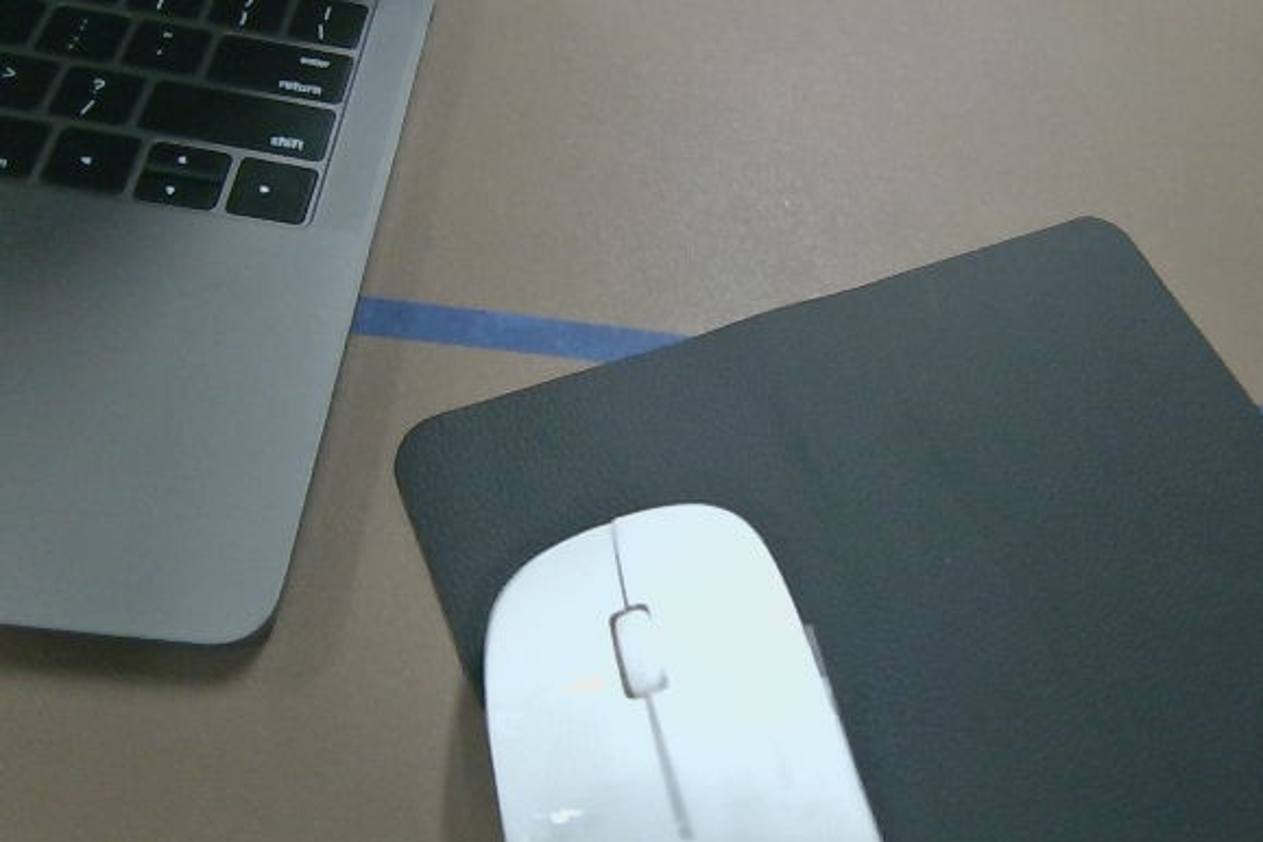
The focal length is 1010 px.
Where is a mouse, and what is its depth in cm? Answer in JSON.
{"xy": [677, 771], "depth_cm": 16.2}
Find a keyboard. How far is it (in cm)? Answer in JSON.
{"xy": [182, 33], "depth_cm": 24.3}
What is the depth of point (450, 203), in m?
0.24
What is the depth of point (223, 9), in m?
0.25
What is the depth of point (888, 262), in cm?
26.4
